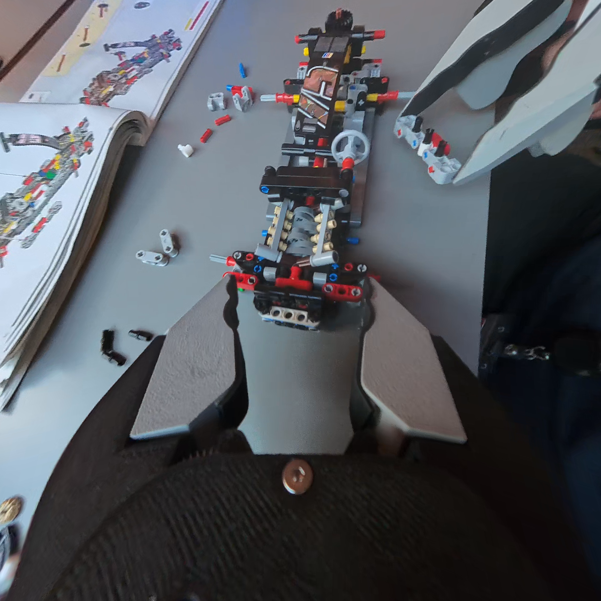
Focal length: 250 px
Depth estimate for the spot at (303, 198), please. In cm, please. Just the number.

16.5

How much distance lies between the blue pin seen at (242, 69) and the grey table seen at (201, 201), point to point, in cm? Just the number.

16.3

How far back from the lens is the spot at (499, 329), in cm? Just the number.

22.8

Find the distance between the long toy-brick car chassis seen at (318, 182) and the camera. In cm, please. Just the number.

14.8

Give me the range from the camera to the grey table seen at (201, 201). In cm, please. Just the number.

21.9

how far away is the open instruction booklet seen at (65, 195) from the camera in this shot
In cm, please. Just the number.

21.3

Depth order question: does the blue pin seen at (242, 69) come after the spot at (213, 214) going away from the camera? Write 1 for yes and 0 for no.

1

